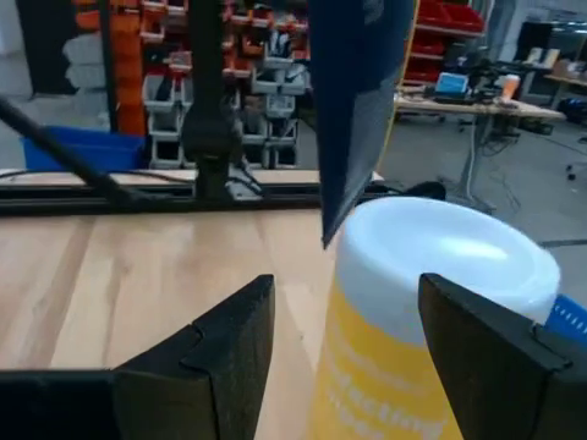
Relative to the camera, the spot at pixel [352, 358] sits at a depth of nineteen centimetres.
In camera coordinates, the spot at pixel [65, 341] has a depth of thirty-nine centimetres.
The distance from the camera to the spot at pixel [165, 306] is forty-five centimetres.
The spot at pixel [196, 204] is at a depth of sixty-five centimetres.
The spot at pixel [460, 355] and the spot at pixel [12, 295] sit about forty-nine centimetres from each other.
